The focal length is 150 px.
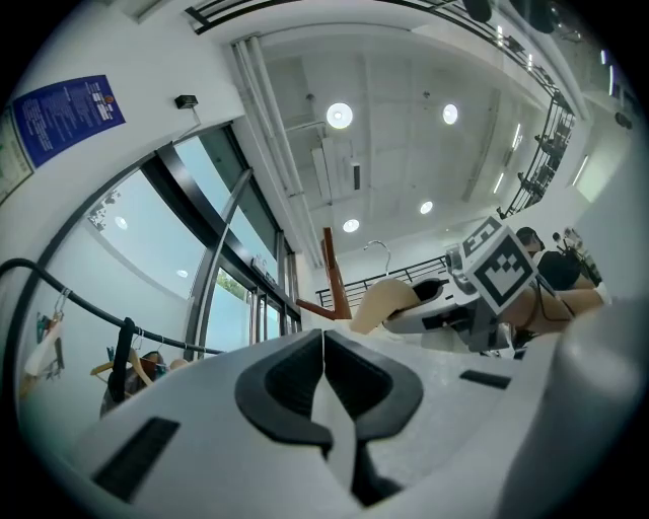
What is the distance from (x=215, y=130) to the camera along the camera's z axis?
1585 mm

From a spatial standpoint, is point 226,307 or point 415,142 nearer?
point 226,307

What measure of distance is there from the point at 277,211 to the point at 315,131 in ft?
7.00

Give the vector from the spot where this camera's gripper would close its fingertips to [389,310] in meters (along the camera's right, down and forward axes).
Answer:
(0.074, 0.016, 0.067)

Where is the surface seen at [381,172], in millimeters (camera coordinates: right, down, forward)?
(1720, -2475, 4102)

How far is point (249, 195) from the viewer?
106.00 inches

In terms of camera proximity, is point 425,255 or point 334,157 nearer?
point 334,157

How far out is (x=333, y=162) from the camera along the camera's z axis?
3.49m

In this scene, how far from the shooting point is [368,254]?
18.421 ft

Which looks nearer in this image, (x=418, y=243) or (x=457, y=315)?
(x=457, y=315)

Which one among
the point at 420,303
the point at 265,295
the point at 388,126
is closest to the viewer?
the point at 420,303

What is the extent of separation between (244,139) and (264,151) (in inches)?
17.21

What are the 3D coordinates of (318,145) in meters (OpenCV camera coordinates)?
(-0.128, -2.700, 3.285)

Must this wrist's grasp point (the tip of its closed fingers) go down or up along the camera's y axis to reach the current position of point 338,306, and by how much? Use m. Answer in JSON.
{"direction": "down", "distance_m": 0.045}

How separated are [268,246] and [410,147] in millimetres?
4612

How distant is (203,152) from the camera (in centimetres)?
134.6

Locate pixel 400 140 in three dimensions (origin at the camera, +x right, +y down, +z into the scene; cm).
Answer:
(203.8, -310.1, 330.3)

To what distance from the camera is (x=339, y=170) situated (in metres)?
3.80

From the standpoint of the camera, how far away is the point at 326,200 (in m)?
4.57

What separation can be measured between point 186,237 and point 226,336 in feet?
3.04

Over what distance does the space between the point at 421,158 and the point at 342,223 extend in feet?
10.94

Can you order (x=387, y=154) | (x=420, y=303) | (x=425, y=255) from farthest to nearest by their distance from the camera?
(x=425, y=255), (x=387, y=154), (x=420, y=303)

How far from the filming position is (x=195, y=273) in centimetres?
104.1

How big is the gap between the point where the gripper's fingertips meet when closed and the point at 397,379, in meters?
0.06

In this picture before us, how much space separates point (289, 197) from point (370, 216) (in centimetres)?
311.8

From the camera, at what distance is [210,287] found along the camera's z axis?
107.3 centimetres

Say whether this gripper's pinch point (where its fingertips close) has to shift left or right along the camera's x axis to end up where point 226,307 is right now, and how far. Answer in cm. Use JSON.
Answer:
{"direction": "left", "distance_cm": 94.5}
